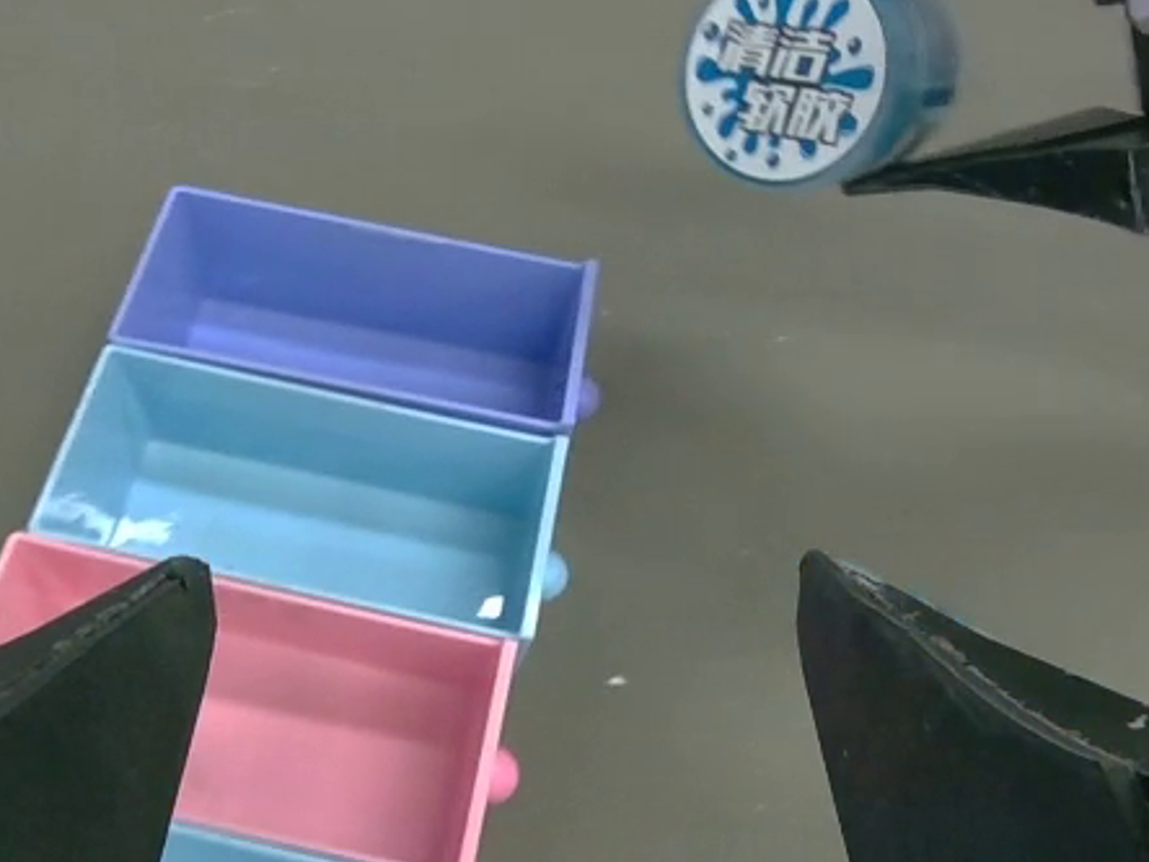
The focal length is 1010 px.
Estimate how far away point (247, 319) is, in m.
0.446
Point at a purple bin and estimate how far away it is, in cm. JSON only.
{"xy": [430, 322], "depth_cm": 43.7}
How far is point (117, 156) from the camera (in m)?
0.479
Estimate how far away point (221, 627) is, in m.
0.384
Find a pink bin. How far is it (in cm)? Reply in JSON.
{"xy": [350, 728], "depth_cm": 38.0}
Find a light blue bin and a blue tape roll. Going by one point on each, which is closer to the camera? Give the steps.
Light blue bin: pixel (371, 503), depth ~ 41.7 cm
Blue tape roll: pixel (821, 68), depth ~ 27.5 cm
Depths: 27.5 < 41.7
Closer to the camera: blue tape roll
